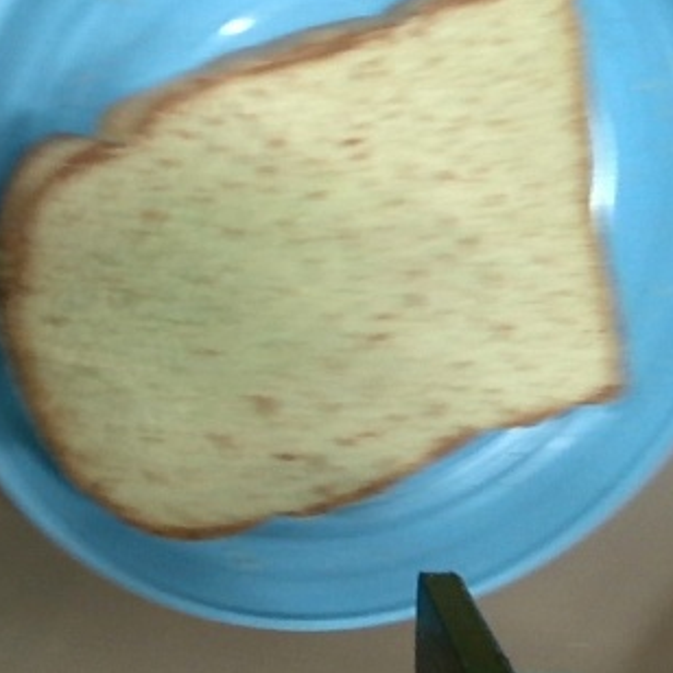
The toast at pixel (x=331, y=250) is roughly 13.6 centimeters across.
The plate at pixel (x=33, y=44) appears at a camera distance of 17.0 centimeters.
